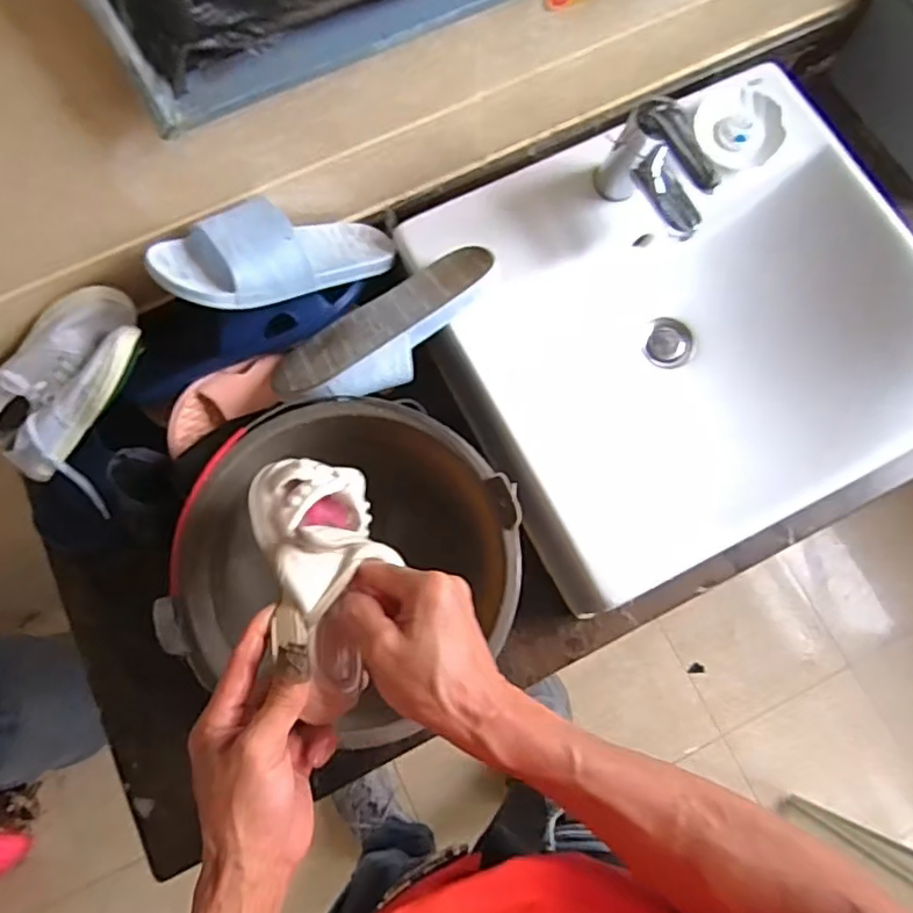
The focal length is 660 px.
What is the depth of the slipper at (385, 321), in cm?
64.8
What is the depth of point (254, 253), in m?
0.601
